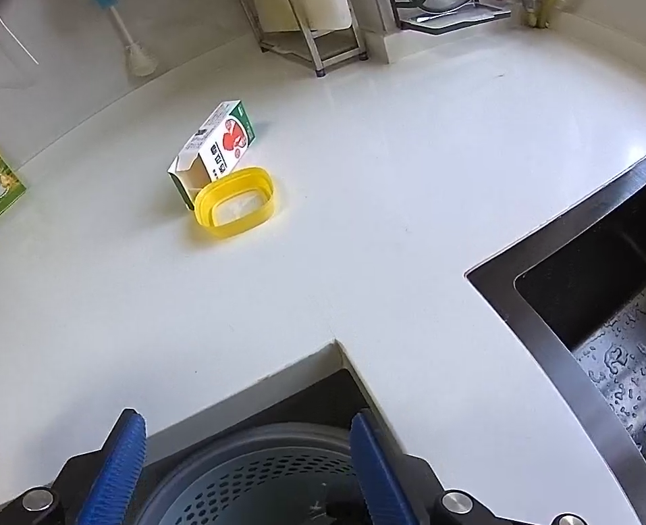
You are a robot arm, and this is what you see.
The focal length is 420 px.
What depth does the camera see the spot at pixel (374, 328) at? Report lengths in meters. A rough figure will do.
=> 0.25
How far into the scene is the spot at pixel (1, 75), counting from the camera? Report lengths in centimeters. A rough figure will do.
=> 48
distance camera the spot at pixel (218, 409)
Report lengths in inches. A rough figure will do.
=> 10
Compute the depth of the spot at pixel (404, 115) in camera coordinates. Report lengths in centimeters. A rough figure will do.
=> 41
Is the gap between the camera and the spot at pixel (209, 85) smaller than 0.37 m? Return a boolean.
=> False
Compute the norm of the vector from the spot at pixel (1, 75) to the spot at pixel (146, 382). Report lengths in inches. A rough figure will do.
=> 24
